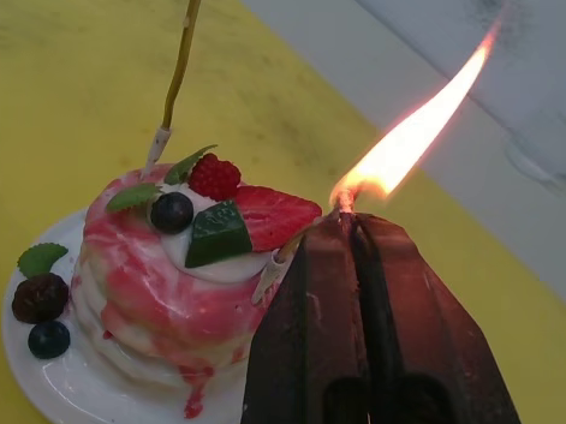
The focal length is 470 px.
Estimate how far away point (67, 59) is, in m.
0.314
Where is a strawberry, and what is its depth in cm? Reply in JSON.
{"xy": [214, 178], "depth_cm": 17.3}
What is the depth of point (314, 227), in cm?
9.0
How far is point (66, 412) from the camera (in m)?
0.168
